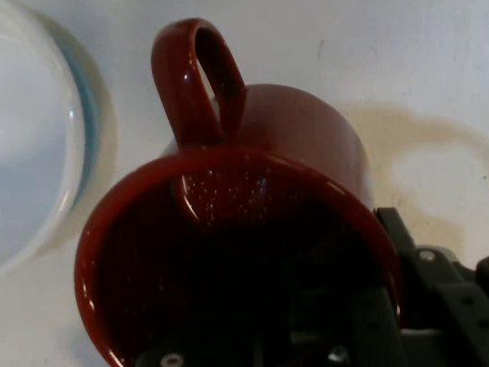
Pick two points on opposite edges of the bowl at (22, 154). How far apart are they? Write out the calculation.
Actual size ≈ 10.9 cm
Edges: (30, 16), (30, 253)
Apparent size = 253 − 16 = 237 px
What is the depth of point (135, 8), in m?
0.310
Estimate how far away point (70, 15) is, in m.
0.317
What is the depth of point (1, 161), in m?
0.327
